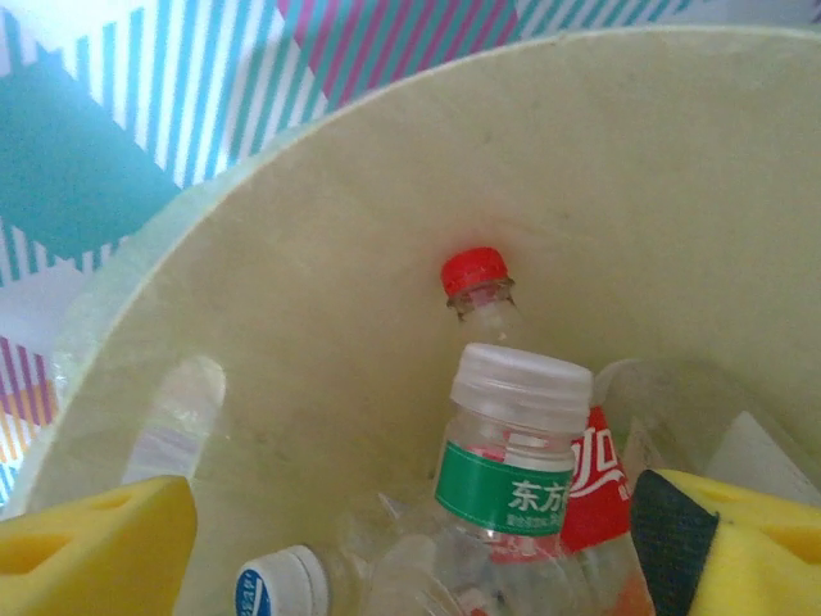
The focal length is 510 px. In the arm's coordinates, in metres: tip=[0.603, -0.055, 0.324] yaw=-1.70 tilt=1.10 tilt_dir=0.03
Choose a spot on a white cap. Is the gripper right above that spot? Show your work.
White cap: pixel (529, 390)
Where the gripper would land: (482, 560)
Gap right in the picture ≈ 0.021 m
Gap up in the picture ≈ 0.042 m
Picture right, in the arm's axes = (cos(yaw), sin(yaw)) = (cos(-1.70), sin(-1.70)) = (-0.129, -0.992)
Picture up, in the arm's axes = (-sin(yaw), cos(yaw)) = (0.992, -0.129)
Move = gap right · picture right + gap up · picture up = 0.021 · (-0.129, -0.992) + 0.042 · (0.992, -0.129) = (0.039, -0.026) m
New position = tip + move = (0.603, -0.055) + (0.039, -0.026) = (0.642, -0.081) m
Distance to move = √(0.039² + (-0.026)²) = 0.047 m
Lined up (within 0.02 m)? 0.047 ≥ 0.02, so no
